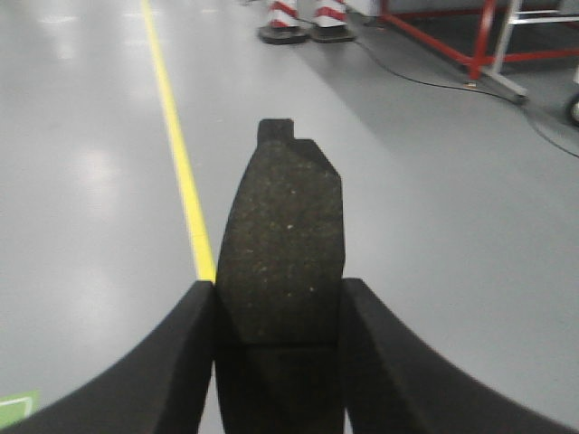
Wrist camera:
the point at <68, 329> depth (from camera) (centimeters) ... 131
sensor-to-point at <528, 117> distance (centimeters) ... 246
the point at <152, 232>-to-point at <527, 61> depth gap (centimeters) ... 157
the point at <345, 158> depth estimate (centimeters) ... 212
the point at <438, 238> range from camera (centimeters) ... 167
